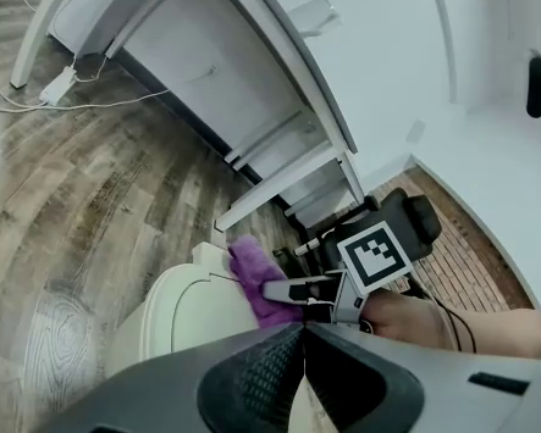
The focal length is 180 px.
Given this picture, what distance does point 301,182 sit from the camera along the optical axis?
1723 mm

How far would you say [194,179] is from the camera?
1001 mm

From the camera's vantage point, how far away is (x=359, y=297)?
0.535 feet

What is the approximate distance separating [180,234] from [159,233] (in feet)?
0.30

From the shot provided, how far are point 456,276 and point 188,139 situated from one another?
203.4 centimetres

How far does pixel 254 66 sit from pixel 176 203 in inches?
37.94

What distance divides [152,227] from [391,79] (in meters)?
1.77

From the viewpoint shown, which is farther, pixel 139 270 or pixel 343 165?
pixel 343 165

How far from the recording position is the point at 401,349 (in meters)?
0.05

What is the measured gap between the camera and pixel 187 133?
3.874 ft

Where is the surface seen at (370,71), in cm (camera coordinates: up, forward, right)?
(107.4, 103.7, 67.0)

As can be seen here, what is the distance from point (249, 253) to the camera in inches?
11.05

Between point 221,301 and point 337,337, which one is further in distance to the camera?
point 221,301

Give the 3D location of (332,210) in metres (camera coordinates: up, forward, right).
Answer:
(0.071, 1.846, 0.641)

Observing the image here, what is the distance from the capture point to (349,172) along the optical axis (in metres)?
1.01

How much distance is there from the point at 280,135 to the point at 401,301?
138.3 cm

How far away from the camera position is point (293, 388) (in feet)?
0.27

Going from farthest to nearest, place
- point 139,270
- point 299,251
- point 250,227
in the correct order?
point 299,251
point 250,227
point 139,270

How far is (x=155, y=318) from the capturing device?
15.5 centimetres

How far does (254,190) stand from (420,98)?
1650 millimetres

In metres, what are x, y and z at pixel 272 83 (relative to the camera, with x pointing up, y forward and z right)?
(0.887, 1.113, -0.009)

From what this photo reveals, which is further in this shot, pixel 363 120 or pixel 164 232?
pixel 363 120

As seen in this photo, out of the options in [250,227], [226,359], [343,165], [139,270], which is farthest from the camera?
[250,227]
